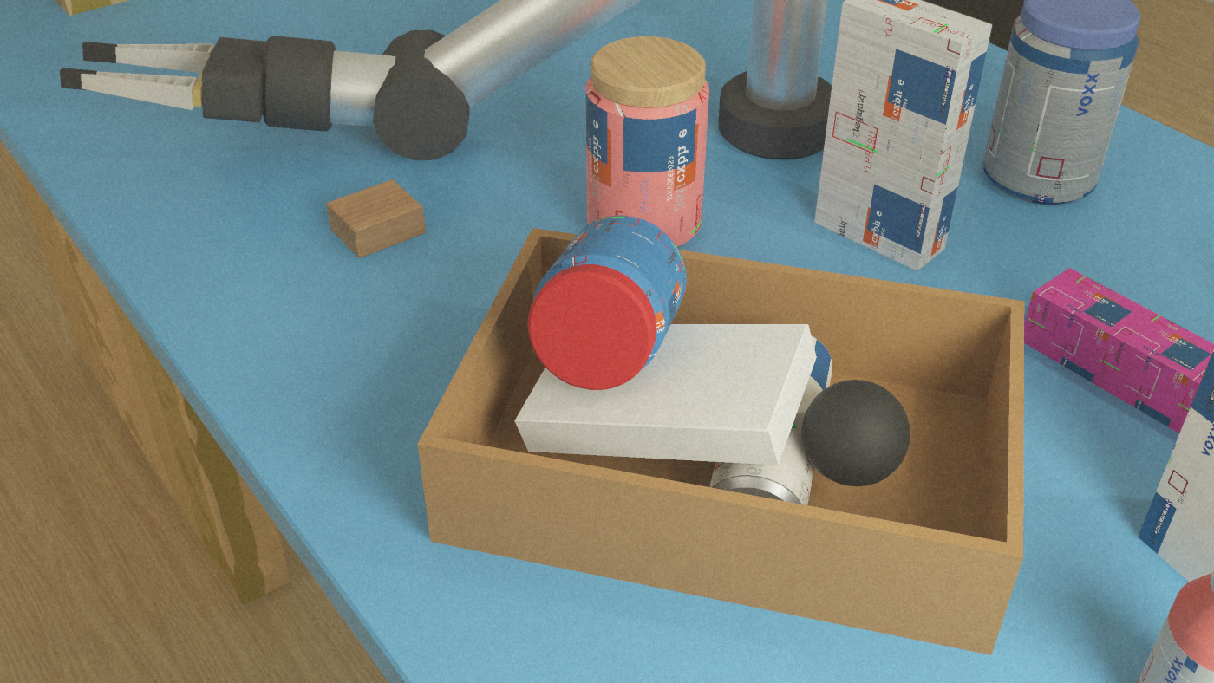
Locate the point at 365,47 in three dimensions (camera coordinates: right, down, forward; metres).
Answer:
(-0.220, -0.268, 1.142)

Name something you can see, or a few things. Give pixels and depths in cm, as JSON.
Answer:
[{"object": "block", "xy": [375, 218], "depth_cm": 88.6}, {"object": "box", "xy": [899, 125], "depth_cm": 82.9}]

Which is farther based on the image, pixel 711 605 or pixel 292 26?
pixel 292 26

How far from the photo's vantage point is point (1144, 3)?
3.266 metres

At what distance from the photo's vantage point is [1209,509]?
638mm

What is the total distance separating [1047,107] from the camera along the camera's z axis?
2.924ft

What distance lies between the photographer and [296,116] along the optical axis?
95.7 cm

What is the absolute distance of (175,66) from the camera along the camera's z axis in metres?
0.989

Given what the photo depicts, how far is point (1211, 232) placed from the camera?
91.6cm

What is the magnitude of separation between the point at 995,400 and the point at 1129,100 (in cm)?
242.7

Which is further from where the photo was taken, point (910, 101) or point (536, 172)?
point (536, 172)

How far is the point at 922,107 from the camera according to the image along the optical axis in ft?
2.657

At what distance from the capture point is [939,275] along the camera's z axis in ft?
2.875

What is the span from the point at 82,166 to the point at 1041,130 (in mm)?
729

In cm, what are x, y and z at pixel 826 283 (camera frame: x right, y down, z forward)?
(13.2, -3.5, 75.0)

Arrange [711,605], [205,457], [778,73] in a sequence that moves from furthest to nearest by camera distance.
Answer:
[205,457] > [778,73] > [711,605]

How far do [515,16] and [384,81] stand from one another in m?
0.113

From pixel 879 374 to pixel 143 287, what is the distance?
50.1 centimetres
